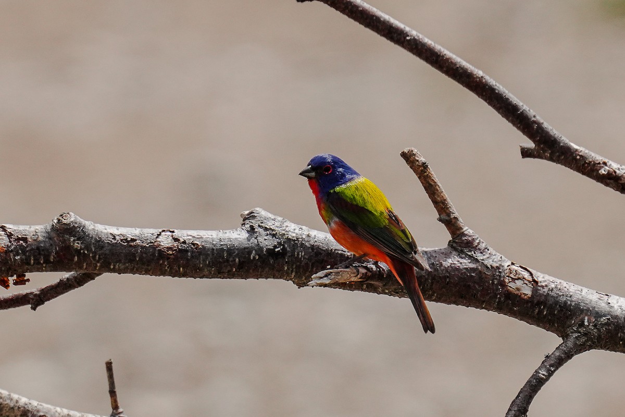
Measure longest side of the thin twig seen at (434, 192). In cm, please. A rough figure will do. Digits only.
6
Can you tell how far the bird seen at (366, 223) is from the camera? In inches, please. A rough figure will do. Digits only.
21
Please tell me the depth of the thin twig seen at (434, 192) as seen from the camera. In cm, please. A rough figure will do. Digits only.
54
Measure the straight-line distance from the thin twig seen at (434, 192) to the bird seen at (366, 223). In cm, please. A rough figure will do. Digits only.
4
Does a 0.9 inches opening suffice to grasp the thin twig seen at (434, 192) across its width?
Yes
